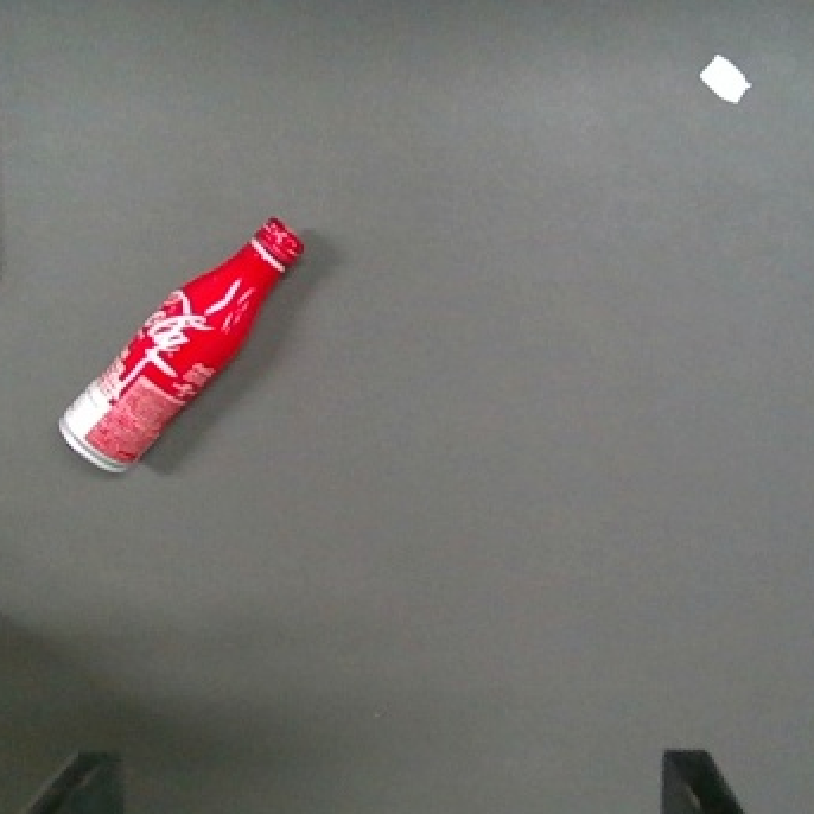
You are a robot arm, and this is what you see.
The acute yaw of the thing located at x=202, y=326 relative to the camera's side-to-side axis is 45°.
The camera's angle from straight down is 6°.
